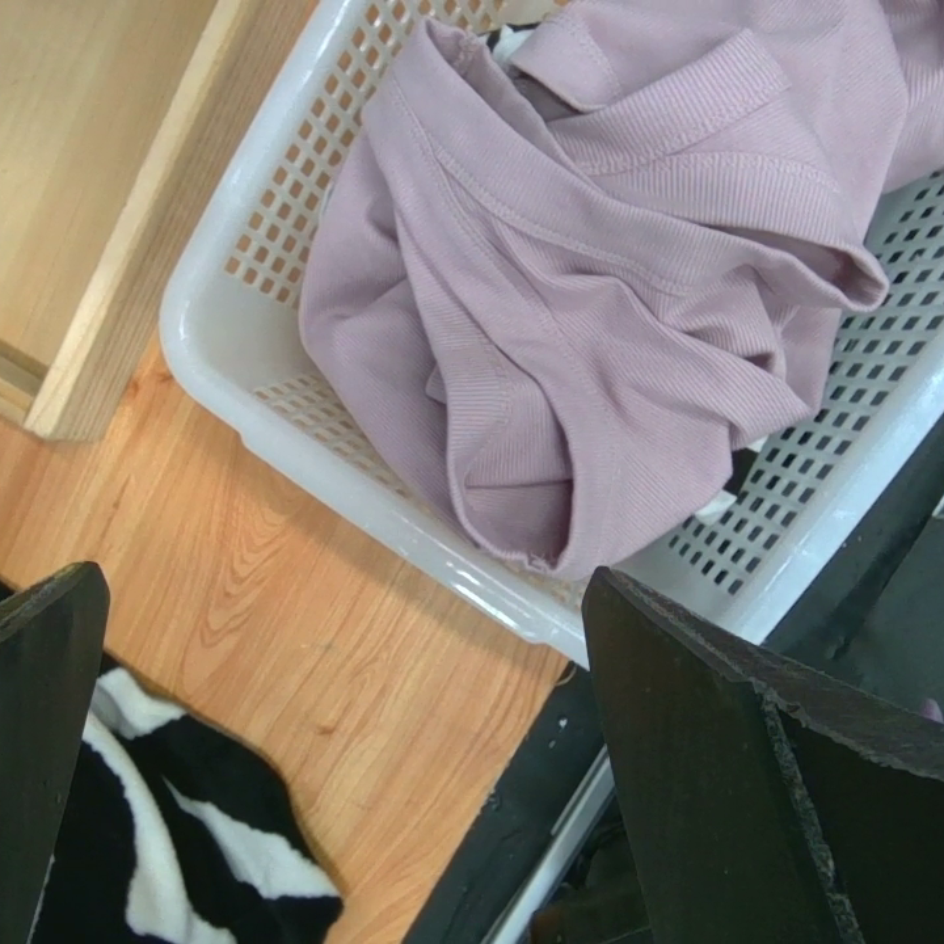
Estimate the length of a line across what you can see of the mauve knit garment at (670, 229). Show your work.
Actual size ≈ 18.6 cm
Endpoints: (396, 60), (834, 331)
Apparent size = √((834 - 396)² + (331 - 60)²) = 515 px
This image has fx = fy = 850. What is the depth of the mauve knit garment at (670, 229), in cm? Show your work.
Distance = focal length × actual size / apparent size = 850 × 18.6 / 515 = 30.7 cm
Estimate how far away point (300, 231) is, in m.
0.380
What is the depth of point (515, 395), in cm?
30.1
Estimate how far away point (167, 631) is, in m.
0.471
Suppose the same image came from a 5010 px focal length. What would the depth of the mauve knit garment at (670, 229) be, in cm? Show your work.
Distance = focal length × actual size / apparent size = 5010 × 18.6 / 515 = 180.9 cm
